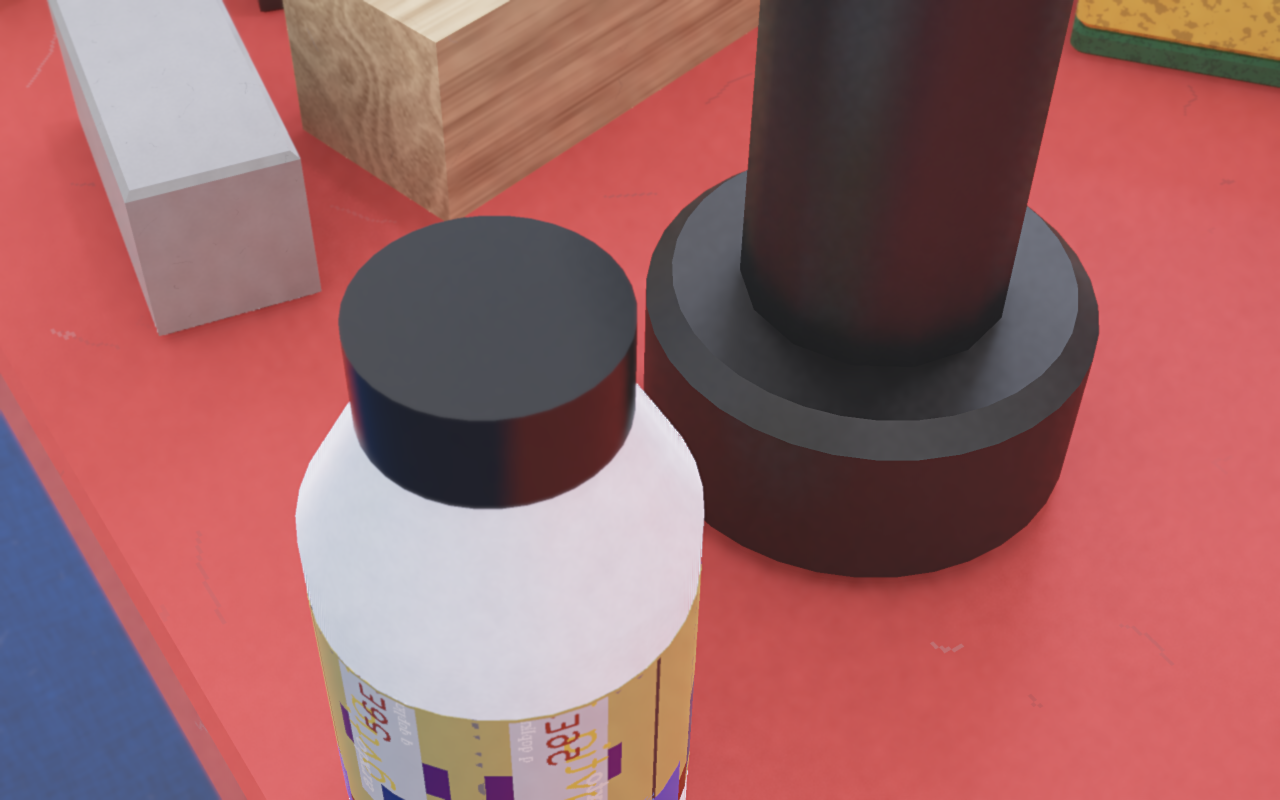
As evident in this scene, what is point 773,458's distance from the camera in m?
0.253

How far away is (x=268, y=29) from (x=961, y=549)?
19.6 cm

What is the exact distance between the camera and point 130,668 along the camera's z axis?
3.600ft

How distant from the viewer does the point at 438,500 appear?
6.81 inches

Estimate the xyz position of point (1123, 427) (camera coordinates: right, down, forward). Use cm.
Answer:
(8.2, 0.5, 29.5)

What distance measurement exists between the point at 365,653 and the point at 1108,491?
146 mm

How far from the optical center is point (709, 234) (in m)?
0.274

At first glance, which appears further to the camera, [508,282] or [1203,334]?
[1203,334]

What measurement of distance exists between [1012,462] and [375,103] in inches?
5.52

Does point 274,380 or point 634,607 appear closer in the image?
point 634,607

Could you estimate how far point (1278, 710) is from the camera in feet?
0.838

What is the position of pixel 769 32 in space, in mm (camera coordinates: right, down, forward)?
(17, -49, 231)

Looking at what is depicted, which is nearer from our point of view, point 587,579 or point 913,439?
point 587,579

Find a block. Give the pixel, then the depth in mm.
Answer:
[189,157], 289 mm

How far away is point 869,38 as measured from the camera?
0.216 m

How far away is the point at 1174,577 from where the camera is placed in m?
0.272

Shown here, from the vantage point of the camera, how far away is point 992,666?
0.854 feet
